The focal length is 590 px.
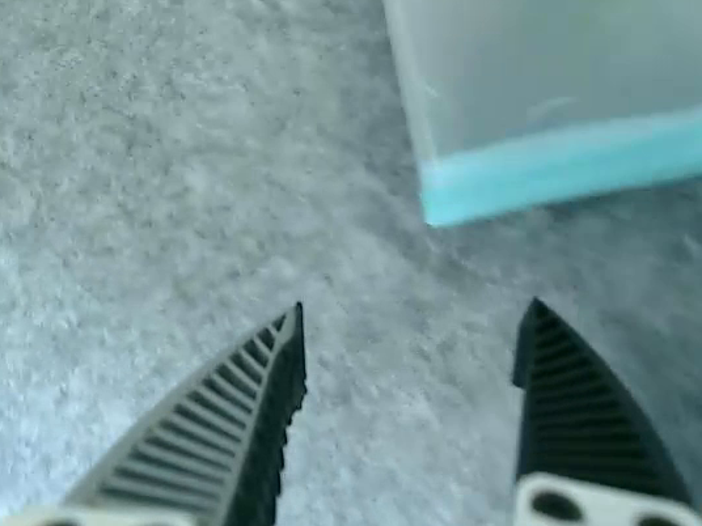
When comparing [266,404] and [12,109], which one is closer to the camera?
[266,404]

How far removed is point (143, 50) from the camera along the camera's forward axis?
7.84 inches

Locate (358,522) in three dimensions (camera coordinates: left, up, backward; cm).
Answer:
(-0.3, -9.0, -20.8)

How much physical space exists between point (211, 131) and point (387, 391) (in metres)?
0.105

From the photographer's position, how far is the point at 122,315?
0.720 ft

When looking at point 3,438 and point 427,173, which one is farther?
point 3,438

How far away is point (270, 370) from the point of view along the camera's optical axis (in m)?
0.106

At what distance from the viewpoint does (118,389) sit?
22.6cm

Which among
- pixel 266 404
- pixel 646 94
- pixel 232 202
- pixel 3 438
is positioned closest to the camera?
pixel 266 404

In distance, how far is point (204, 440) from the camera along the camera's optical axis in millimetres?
91

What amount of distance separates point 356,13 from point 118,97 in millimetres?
88

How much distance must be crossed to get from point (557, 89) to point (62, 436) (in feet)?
0.725

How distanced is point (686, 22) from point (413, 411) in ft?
0.458

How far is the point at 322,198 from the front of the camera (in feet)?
0.628

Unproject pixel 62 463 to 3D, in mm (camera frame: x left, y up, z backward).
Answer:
(115, -80, -239)

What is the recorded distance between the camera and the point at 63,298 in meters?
0.227

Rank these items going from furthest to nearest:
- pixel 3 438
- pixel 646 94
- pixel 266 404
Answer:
1. pixel 3 438
2. pixel 646 94
3. pixel 266 404

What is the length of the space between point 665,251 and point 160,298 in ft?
0.543

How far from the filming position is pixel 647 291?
173 millimetres

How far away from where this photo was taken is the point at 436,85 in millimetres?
177

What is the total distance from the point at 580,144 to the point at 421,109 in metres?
0.048

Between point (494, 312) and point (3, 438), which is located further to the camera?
point (3, 438)

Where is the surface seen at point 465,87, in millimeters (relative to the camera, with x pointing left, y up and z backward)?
(-34, 53, -175)
